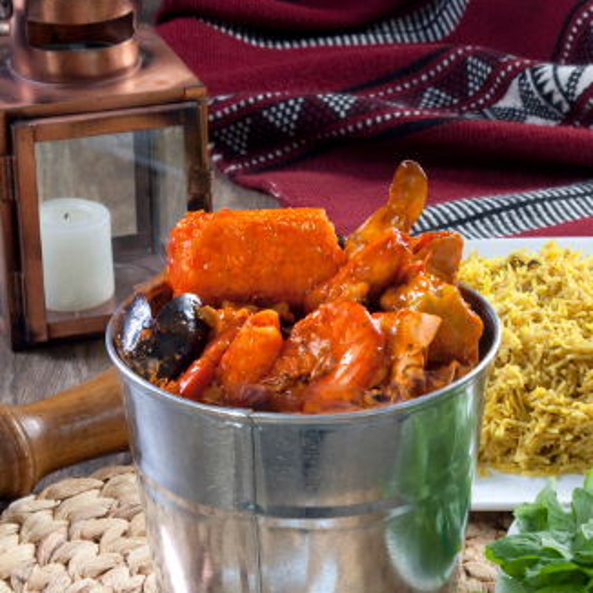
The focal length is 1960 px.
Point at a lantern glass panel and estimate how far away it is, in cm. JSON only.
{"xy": [106, 215], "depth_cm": 121.3}
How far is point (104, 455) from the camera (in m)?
1.085
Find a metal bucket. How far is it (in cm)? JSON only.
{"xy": [308, 530], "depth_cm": 87.0}
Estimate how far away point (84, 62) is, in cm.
115.7
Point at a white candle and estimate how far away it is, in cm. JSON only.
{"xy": [75, 255], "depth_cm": 120.5}
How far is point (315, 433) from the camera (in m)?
0.840
